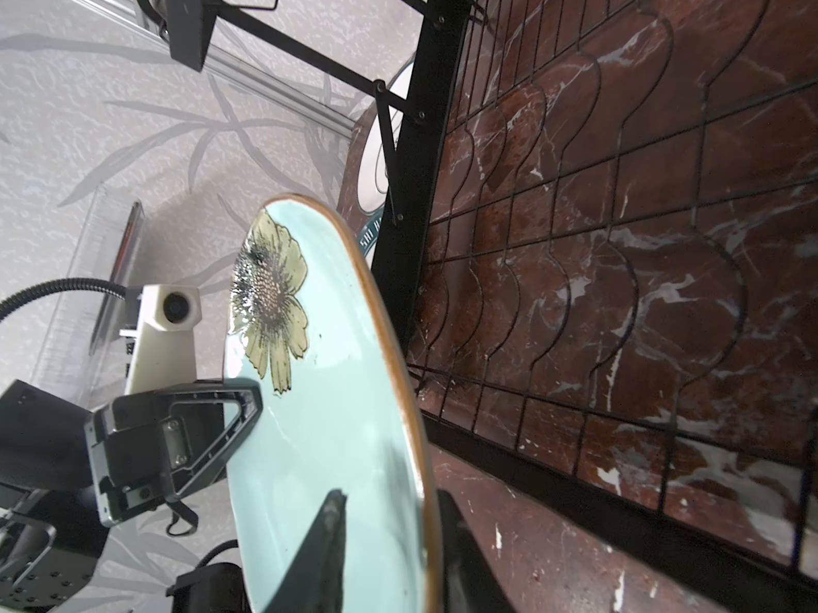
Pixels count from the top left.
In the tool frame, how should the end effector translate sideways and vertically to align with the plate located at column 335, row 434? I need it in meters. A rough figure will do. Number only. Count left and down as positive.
[0.02, 0.02]
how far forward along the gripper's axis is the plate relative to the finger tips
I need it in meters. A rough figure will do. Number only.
0.05
